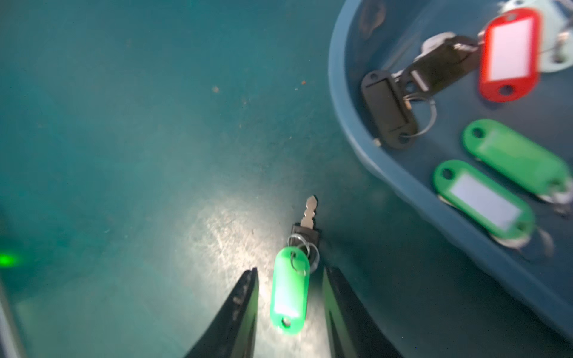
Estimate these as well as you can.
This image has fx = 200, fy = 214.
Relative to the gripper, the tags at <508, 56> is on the right.
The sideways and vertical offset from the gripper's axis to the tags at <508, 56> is 120 mm right and 92 mm up.
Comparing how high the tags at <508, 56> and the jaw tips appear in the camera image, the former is higher.
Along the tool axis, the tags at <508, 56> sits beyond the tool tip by 67 mm.
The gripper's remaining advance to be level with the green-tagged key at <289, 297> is 8 mm.
